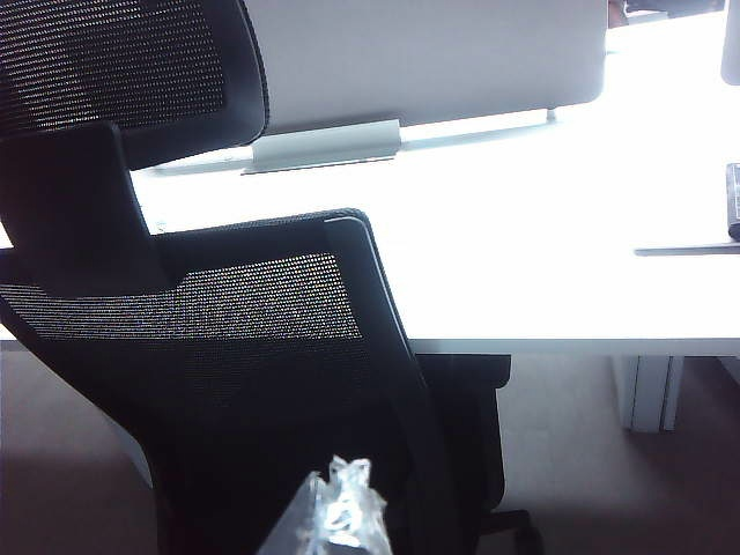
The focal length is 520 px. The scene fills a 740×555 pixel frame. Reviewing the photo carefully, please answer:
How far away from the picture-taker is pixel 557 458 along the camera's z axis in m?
1.286

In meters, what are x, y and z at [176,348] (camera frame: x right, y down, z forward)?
(-0.207, 0.075, 0.545)

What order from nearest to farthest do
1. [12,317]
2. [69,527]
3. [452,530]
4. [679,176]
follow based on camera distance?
[12,317] → [452,530] → [679,176] → [69,527]

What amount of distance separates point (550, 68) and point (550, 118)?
101mm

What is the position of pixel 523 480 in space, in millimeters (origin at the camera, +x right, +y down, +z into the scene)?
(347, 485, 1252)

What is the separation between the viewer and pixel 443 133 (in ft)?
3.875

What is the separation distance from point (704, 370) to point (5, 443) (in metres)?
2.186

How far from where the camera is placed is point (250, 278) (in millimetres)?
454

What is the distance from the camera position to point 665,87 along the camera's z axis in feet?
3.716

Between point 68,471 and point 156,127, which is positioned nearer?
point 156,127

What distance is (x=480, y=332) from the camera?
1.998ft

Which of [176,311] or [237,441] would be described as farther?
[237,441]

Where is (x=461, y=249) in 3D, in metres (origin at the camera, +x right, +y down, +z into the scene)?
(0.124, -0.039, 0.763)

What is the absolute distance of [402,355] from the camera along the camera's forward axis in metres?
0.515

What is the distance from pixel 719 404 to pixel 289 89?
1299 millimetres

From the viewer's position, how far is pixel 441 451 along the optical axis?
605 mm

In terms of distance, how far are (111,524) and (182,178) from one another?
0.949m

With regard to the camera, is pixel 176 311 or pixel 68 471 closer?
pixel 176 311

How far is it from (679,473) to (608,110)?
822 mm

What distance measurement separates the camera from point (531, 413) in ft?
4.630

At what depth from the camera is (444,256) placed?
0.758 m

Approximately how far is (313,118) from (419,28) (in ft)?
1.022

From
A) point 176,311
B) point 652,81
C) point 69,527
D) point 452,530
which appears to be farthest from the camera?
point 69,527
